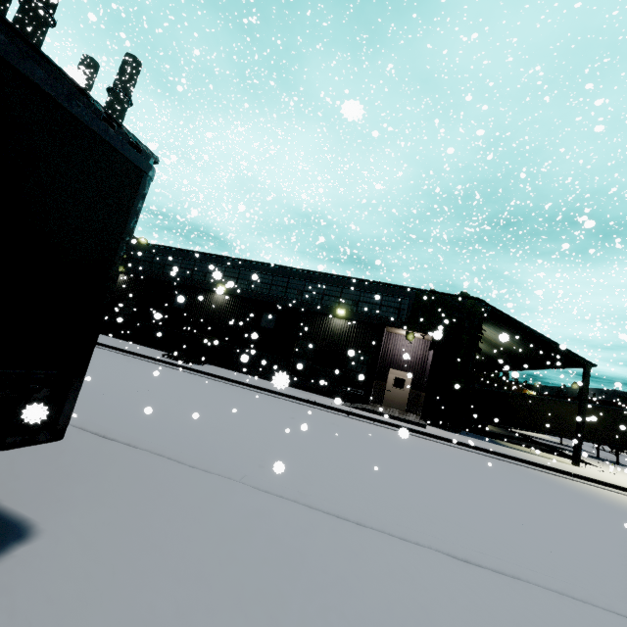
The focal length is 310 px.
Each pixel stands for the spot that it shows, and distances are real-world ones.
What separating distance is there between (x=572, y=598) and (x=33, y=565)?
584cm

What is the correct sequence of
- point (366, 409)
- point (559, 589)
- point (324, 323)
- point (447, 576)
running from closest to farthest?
point (447, 576)
point (559, 589)
point (366, 409)
point (324, 323)

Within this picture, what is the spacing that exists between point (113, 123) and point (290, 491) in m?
5.12

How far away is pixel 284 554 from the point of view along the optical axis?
11.0 ft

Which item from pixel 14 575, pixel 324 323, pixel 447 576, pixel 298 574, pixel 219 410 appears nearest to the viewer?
pixel 14 575

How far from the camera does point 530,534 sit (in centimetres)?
636

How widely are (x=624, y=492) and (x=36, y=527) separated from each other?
19712 mm

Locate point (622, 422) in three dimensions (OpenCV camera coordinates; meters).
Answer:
(22.32, 7.89, 22.64)

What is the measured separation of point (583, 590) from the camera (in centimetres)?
412

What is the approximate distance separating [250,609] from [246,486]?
2.23m

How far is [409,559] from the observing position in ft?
12.7

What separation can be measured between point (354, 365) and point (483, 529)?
547 inches

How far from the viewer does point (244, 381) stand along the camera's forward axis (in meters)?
17.1

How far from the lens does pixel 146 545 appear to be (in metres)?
3.02

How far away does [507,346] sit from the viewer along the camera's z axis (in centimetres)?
2252

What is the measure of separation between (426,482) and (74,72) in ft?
32.2

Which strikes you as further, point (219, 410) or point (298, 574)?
point (219, 410)

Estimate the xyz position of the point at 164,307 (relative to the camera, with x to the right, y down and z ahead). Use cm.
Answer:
(-1136, -48, 2383)

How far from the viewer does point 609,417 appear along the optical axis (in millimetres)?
22875

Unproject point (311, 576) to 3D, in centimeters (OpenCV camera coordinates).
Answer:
(-2, 263, 314)

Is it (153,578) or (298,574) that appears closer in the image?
(153,578)

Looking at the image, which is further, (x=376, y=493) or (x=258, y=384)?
(x=258, y=384)

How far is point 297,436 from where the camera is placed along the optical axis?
9.52 m
